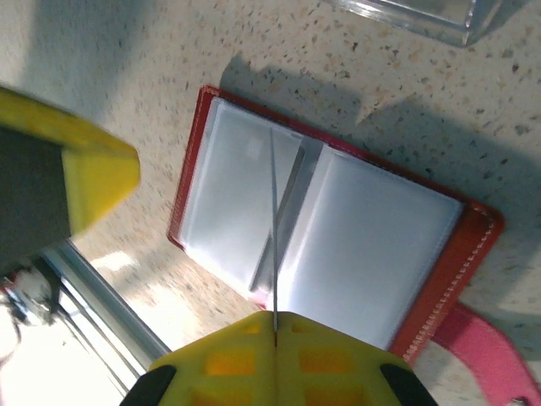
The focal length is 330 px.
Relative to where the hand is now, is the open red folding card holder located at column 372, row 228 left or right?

Right.

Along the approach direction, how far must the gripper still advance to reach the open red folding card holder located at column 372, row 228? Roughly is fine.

5 centimetres.

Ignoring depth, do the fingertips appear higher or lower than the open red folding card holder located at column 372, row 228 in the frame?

Lower.

